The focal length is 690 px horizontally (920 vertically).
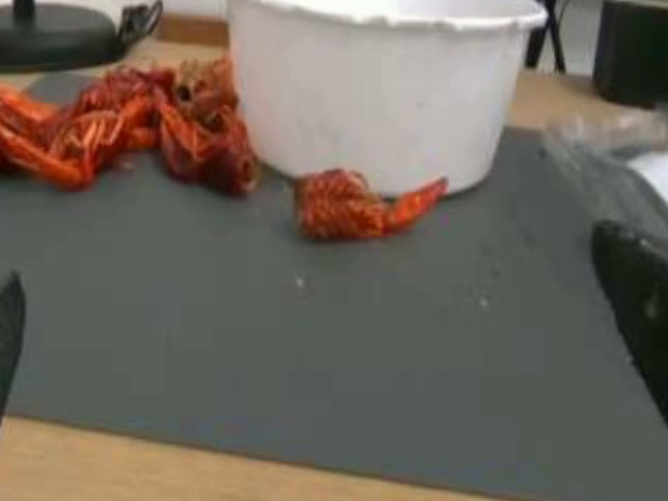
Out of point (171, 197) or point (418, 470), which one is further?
point (171, 197)

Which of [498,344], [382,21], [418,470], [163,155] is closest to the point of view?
[418,470]

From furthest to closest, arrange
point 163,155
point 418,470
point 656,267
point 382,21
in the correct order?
point 163,155 → point 382,21 → point 418,470 → point 656,267

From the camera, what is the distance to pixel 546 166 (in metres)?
0.536

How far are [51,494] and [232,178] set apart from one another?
22.0 centimetres

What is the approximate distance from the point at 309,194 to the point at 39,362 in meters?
0.162

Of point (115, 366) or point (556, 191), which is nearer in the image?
point (115, 366)

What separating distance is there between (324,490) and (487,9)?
37.6 centimetres

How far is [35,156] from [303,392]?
0.673 feet

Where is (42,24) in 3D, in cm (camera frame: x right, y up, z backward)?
(-28.2, 16.3, -62.9)

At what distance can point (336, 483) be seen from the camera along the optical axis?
24.0 cm

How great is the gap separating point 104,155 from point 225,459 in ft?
0.741

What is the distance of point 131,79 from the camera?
511 millimetres

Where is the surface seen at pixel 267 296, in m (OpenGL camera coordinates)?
(-0.033, -0.017, -0.329)

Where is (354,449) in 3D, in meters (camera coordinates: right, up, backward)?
(0.006, -0.054, -0.254)

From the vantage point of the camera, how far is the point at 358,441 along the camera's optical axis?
258mm

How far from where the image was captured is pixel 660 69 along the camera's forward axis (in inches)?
28.03

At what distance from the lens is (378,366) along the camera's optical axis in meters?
0.297

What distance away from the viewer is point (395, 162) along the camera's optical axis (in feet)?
1.401

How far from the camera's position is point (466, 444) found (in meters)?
0.266

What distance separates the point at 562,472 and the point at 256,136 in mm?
263

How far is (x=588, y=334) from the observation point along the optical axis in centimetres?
34.4
